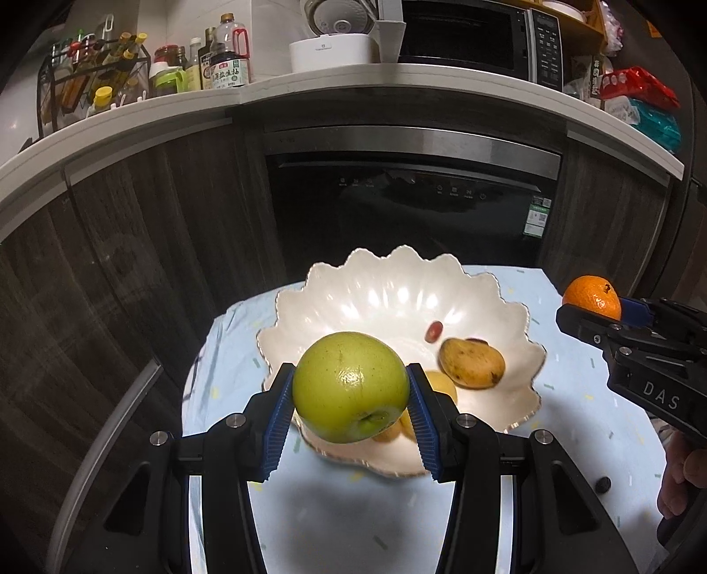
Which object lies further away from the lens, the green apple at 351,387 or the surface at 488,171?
The surface at 488,171, it's more distant.
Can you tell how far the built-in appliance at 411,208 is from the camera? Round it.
49 centimeters or so.
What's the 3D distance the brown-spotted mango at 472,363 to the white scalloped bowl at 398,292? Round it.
Roughly 14 centimeters.
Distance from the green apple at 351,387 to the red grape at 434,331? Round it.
Approximately 24 centimeters.
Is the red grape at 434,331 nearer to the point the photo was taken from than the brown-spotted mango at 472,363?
no
